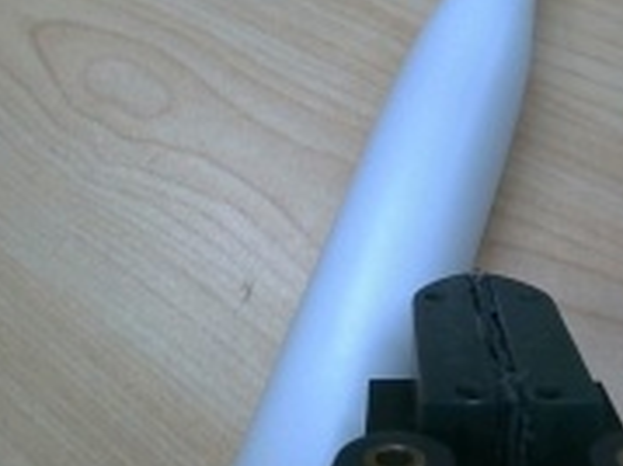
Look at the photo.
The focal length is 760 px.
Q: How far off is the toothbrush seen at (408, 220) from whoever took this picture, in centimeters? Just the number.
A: 12.7
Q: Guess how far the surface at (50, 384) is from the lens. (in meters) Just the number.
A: 0.146
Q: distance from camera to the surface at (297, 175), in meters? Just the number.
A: 0.155
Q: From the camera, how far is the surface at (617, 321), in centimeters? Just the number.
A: 12.6
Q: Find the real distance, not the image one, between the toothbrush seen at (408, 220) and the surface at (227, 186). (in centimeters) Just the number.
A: 4.5
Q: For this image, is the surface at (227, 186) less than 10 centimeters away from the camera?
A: no
